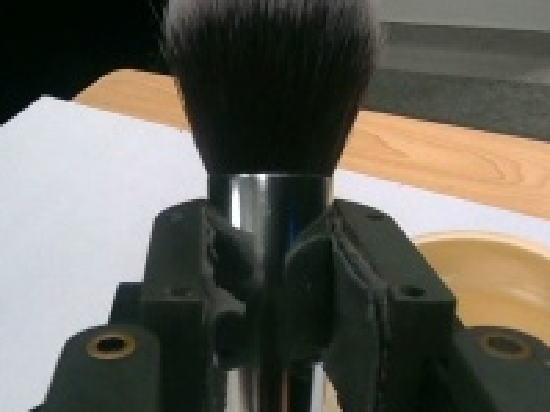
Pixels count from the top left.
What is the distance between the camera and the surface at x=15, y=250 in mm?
Roughly 425 millimeters.
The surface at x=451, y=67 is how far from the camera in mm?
Roughly 1725 millimeters.
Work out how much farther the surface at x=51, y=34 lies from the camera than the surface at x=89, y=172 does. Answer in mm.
Roughly 750 millimeters.
